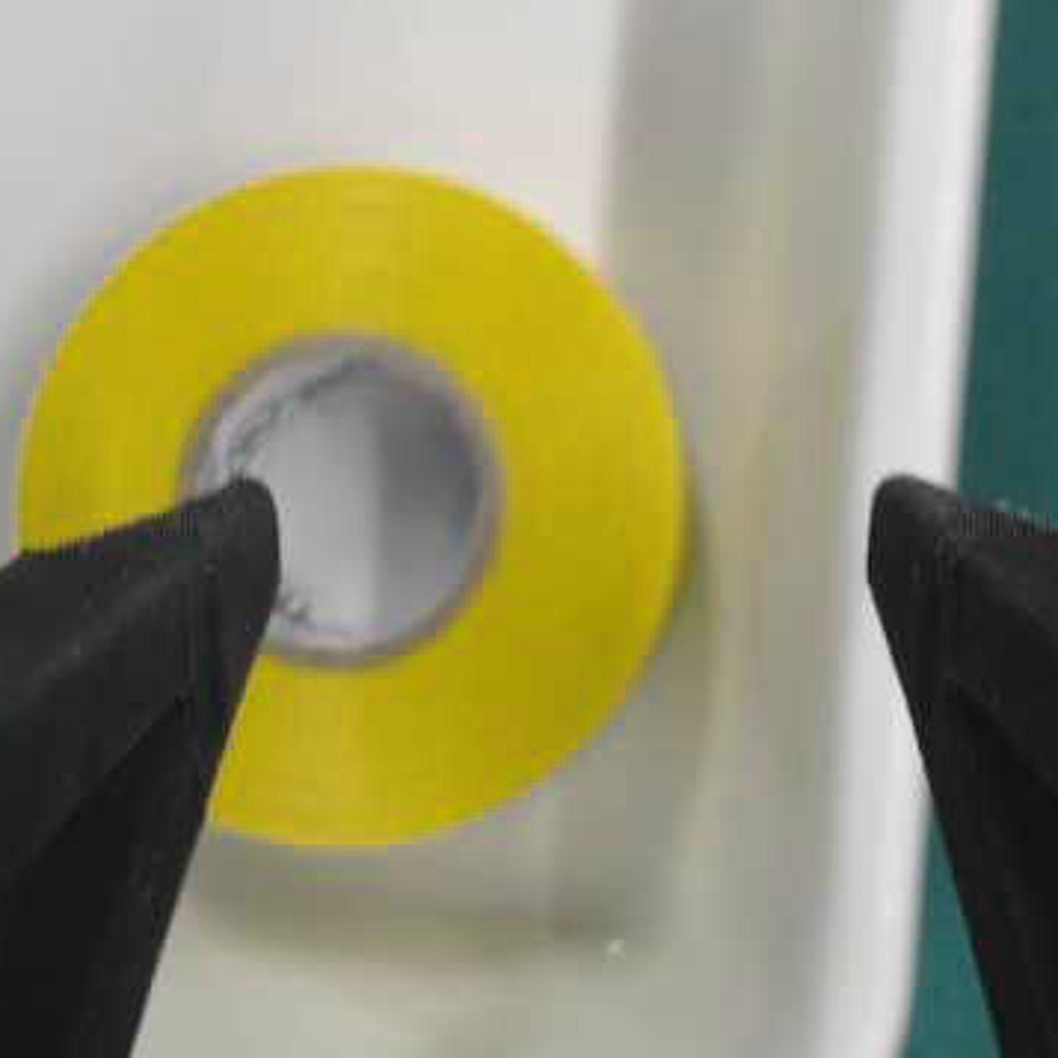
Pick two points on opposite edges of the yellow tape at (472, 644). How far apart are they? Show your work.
True size ≈ 7.5 cm
Edge pixels: (177, 220), (559, 767)
Size in pixels = sqrt((559 - 177)^2 + (767 - 220)^2) = 667 px
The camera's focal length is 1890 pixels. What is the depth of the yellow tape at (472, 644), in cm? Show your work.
Distance = focal length * true size / size in pixels = 1890 * 7.5 / 667 = 21.3 cm
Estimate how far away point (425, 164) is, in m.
0.229
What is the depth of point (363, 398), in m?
0.225
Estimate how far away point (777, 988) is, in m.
0.189
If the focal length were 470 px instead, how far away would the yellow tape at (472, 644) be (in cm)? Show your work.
Distance = focal length * true size / size in pixels = 470 * 7.5 / 667 = 5.3 cm
